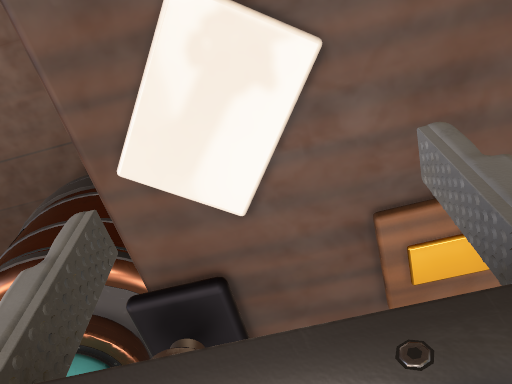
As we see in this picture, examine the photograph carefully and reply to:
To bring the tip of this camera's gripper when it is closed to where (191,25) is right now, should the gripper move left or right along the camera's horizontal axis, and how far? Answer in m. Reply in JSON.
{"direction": "left", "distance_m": 0.039}

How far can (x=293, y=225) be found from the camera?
13.68 inches

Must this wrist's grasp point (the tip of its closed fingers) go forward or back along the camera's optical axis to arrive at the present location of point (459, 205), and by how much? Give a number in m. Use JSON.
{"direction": "back", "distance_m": 0.034}

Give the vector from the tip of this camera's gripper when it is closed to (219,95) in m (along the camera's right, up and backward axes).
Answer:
(-0.024, 0.064, -0.136)

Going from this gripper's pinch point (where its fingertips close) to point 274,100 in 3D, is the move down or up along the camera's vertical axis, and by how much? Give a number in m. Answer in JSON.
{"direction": "up", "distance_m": 0.061}

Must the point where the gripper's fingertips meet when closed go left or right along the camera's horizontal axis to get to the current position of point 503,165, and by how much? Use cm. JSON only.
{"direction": "right", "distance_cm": 6.1}

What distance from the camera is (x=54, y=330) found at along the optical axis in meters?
0.116

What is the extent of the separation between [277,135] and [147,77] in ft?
0.306

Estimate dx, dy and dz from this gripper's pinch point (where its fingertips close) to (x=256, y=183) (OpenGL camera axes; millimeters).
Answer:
(0, 7, -168)

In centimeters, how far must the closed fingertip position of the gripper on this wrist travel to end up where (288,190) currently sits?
18.1

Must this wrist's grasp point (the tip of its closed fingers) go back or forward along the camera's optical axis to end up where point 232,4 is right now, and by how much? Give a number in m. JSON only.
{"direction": "forward", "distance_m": 0.110}

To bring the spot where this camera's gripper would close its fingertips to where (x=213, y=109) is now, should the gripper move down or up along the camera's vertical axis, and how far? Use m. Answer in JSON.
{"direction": "up", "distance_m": 0.056}

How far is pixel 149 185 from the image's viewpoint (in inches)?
12.61

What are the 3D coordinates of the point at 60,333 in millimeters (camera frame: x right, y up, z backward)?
(-52, -38, -117)

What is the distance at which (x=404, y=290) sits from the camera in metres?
0.366

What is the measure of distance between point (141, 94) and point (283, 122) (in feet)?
0.313

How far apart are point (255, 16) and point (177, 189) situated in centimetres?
13.1

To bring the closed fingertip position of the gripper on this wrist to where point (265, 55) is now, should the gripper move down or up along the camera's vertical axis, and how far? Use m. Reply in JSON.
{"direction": "up", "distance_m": 0.086}

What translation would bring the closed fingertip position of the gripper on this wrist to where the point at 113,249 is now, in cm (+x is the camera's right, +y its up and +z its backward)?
(-5.1, -2.0, -0.6)

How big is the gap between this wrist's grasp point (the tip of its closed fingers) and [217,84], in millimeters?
152
